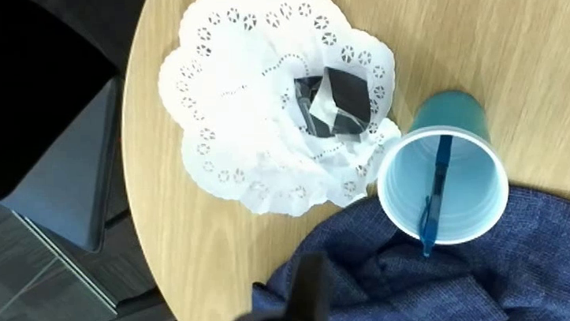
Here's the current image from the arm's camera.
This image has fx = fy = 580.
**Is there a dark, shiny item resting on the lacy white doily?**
Yes, a small dark item with a shiny surface is resting on the doily.

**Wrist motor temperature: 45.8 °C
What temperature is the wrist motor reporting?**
The wrist motor is reporting 45.8 °C.

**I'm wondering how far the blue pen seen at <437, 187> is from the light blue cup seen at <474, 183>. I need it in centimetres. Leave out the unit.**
3.1

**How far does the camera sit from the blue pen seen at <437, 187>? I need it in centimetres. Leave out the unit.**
47.6

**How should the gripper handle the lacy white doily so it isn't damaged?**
Pinch it gently near an edge and lift it slowly, because it looks thin and could tear.

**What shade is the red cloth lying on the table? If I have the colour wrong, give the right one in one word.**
Blue

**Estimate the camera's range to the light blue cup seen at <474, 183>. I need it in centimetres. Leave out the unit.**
46.3

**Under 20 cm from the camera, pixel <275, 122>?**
no

